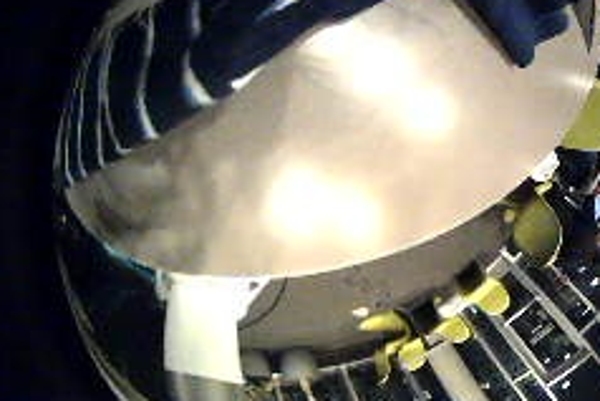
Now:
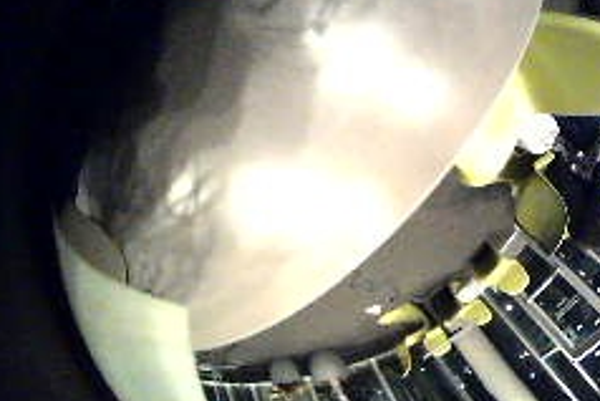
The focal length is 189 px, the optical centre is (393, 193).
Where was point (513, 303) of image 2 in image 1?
[489, 325]
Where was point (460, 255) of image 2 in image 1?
[449, 270]
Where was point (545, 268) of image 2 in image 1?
[525, 294]
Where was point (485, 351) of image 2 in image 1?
[458, 369]
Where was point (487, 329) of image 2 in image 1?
[462, 347]
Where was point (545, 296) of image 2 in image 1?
[522, 321]
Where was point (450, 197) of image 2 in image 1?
hidden
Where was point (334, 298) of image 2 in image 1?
[327, 293]
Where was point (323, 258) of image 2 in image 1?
[529, 164]
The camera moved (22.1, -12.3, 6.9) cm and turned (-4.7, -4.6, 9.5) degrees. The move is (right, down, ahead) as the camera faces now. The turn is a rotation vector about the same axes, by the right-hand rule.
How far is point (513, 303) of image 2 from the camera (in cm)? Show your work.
Same point in image 1: (489, 325)
Lens distortion: too large to triangulate
Estimated depth ≈ 311.8 cm
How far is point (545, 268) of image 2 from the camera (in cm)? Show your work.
Same point in image 1: (525, 294)
Lens distortion: too large to triangulate
Estimated depth ≈ 327.4 cm
